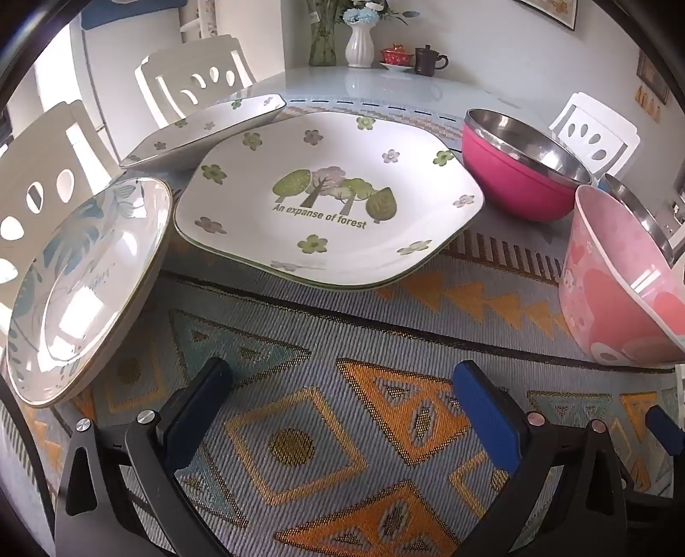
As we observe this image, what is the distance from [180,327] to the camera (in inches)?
4.81

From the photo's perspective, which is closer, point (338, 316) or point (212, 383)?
point (212, 383)

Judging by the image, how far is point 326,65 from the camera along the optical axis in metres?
0.636

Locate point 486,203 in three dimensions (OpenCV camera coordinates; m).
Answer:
(0.122, -0.069, 0.187)

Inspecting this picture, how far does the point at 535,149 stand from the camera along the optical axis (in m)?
0.167

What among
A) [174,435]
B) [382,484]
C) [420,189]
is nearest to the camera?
[174,435]

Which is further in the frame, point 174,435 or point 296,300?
point 296,300

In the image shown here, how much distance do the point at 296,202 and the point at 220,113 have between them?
240 millimetres

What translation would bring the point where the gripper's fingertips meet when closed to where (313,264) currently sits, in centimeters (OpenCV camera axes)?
(-1.3, -4.6, 0.2)

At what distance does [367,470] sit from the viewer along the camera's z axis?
0.287 feet

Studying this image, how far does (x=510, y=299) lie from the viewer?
13.4 cm

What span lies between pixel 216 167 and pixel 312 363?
153mm

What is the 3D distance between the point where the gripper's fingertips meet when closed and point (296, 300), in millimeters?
35

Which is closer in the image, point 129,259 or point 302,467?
point 302,467

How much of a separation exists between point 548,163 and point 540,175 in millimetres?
84

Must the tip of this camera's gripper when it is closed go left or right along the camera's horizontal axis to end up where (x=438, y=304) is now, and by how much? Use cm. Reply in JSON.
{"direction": "right", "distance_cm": 5.2}

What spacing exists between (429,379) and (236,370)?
0.291 feet

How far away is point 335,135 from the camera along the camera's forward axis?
0.206 metres

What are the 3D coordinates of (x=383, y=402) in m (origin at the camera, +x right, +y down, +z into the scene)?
(0.019, 0.050, 0.104)

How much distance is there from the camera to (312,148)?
8.06 inches

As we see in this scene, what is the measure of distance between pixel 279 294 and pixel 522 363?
0.446 feet

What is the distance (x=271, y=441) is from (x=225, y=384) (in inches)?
1.23

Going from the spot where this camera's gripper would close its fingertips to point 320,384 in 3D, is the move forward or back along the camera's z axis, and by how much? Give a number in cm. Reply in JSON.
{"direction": "back", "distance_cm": 2.2}

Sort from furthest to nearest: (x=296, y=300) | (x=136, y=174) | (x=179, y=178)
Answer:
1. (x=136, y=174)
2. (x=179, y=178)
3. (x=296, y=300)

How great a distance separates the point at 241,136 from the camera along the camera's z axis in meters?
0.182

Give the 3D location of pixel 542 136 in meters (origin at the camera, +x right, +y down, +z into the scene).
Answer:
(0.190, -0.141, 0.161)

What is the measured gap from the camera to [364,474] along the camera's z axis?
3.39 inches
